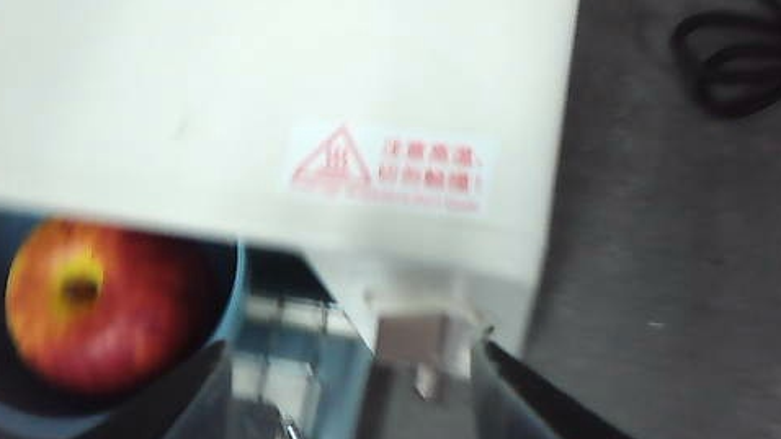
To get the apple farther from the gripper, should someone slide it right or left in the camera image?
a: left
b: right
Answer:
a
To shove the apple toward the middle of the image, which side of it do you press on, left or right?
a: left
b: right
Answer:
a
